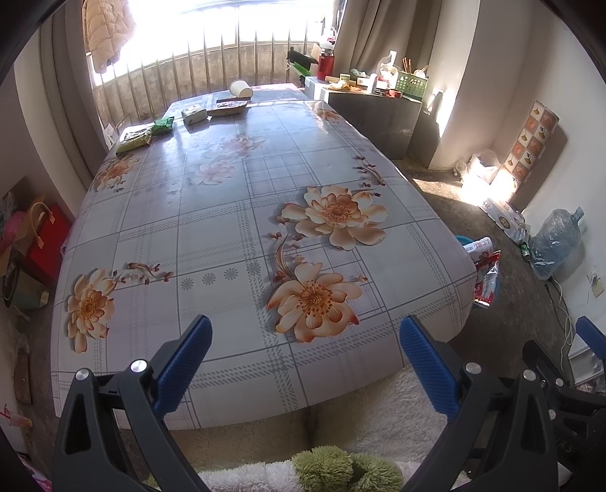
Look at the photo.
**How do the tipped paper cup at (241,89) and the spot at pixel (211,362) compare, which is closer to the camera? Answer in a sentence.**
The spot at pixel (211,362) is closer to the camera.

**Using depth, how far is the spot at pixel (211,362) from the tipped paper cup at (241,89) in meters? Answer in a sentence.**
That's roughly 0.832 m.

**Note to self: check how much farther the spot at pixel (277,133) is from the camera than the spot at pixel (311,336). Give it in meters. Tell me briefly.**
Approximately 0.216 m.

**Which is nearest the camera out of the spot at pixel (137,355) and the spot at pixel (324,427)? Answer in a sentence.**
The spot at pixel (137,355) is closer to the camera.

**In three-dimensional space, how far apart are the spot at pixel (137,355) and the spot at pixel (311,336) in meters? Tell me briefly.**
About 0.177 m.

